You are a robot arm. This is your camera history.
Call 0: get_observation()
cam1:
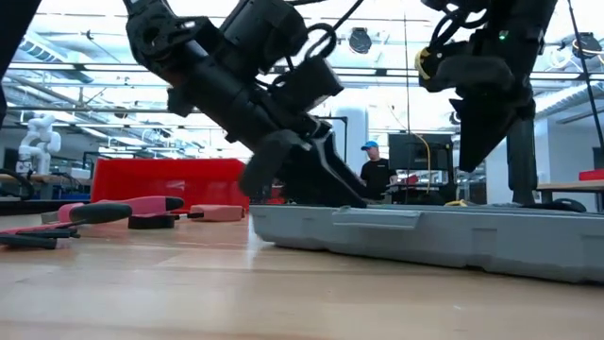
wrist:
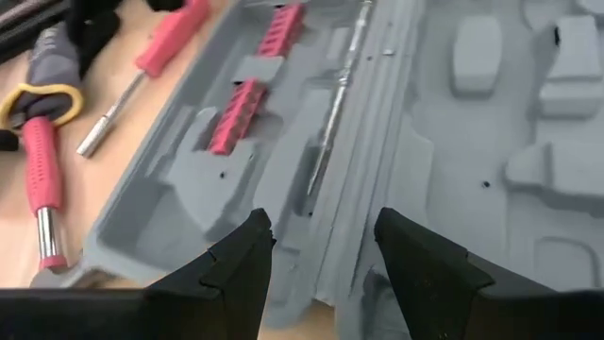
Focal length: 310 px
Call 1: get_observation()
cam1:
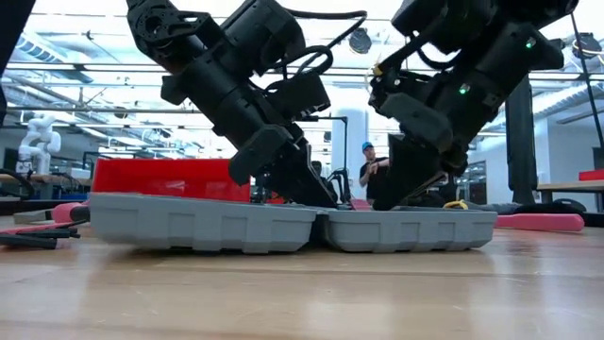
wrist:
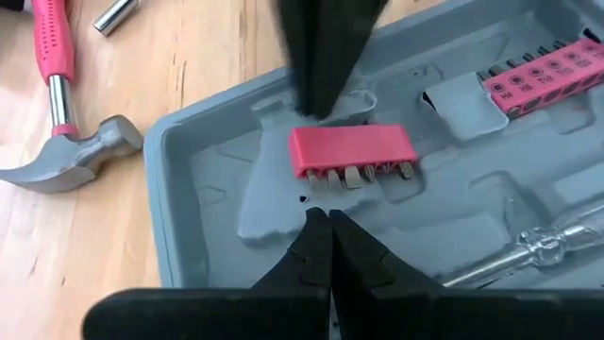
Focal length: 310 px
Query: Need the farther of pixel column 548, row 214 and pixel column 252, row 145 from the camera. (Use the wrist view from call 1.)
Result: pixel column 252, row 145
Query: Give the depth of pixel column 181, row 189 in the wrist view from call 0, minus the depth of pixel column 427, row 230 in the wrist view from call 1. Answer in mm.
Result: 46
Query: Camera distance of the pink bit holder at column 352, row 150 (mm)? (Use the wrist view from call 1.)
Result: 122
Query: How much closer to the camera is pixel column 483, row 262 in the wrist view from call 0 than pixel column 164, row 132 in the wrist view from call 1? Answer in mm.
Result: 63
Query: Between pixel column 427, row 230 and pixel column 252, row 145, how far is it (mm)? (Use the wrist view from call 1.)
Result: 84
